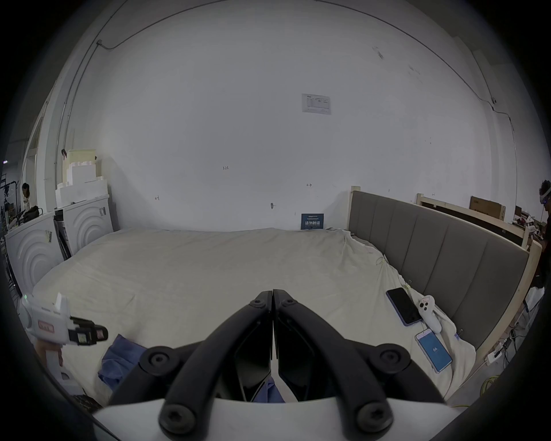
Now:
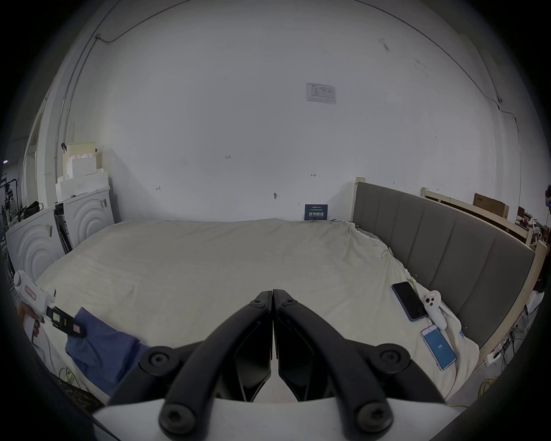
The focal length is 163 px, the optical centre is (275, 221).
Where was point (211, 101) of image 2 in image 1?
[209, 112]
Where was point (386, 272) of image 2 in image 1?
[380, 279]
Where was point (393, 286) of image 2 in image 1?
[388, 292]
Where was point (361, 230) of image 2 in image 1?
[356, 238]
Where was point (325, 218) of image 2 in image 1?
[321, 227]
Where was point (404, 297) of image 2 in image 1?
[398, 303]
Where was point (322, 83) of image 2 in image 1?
[317, 94]
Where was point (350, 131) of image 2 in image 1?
[345, 141]
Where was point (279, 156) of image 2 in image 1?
[275, 166]
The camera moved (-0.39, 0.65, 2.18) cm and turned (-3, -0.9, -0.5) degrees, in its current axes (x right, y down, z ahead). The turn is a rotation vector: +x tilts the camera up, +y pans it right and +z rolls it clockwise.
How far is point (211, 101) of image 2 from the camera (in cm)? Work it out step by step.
In image 1: (209, 112)
Lens distortion: too large to triangulate
Depth: about 92.9 cm
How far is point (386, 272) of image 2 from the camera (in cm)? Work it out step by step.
In image 1: (380, 279)
Lens distortion: too large to triangulate
Depth: about 51.3 cm
